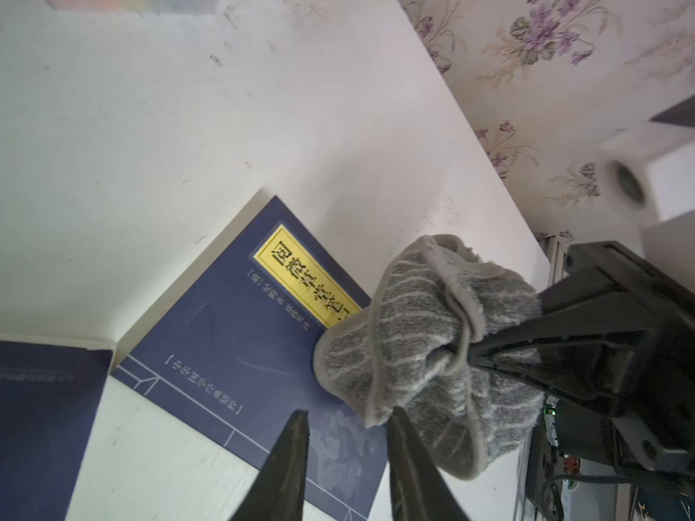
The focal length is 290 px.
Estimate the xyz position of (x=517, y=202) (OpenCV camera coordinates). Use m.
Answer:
(0.337, -0.107, 0.567)

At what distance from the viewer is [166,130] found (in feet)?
0.607

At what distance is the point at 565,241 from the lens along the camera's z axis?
1.867 feet

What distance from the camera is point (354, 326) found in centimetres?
20.0

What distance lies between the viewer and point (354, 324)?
20.2 centimetres

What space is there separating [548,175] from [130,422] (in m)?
0.631

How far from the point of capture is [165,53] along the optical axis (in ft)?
0.638

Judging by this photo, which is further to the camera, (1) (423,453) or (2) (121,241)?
(2) (121,241)

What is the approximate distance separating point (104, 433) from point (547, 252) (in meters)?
0.662

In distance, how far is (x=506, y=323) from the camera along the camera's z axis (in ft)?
0.501

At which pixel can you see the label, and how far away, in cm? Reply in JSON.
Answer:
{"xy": [299, 275], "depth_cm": 21.5}

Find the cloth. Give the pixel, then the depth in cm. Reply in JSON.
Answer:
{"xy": [426, 352], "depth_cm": 15.0}

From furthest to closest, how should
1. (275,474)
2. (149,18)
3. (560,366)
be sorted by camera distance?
(149,18) → (560,366) → (275,474)

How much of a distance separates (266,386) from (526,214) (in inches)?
23.04

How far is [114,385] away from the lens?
0.147 m

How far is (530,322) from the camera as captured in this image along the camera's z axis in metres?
0.153

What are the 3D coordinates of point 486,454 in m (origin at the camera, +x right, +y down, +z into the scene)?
(0.076, 0.099, 0.158)

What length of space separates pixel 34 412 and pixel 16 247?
6.9cm

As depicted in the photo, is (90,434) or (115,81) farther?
(115,81)
